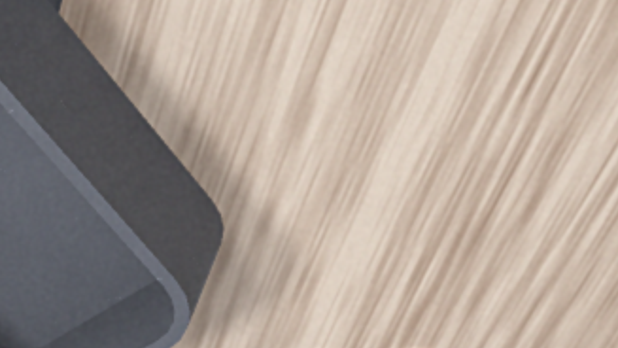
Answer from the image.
**State how much farther from the camera the surface at (29, 271) is than the surface at (216, 53). Measure in inches.**
2.5

**Give me the depth of the surface at (142, 186). Measure in inches.**
14.6

**Please report the distance between the lens and the surface at (68, 243). Measure in inches.**
17.3

**From this vantage point, how far off is the surface at (399, 314), in inches?**
17.3

**how far away is the surface at (106, 34) from the surface at (216, 53)
Measure in inches.**
2.0

**Where along the depth axis is the surface at (106, 34), counting from the camera, in inches?**
15.3

**The surface at (499, 239) is how far from the camera, in inches?**
16.3

**Give me the direct distance from the surface at (399, 314) to the surface at (142, 186). Measure in inches.**
6.2

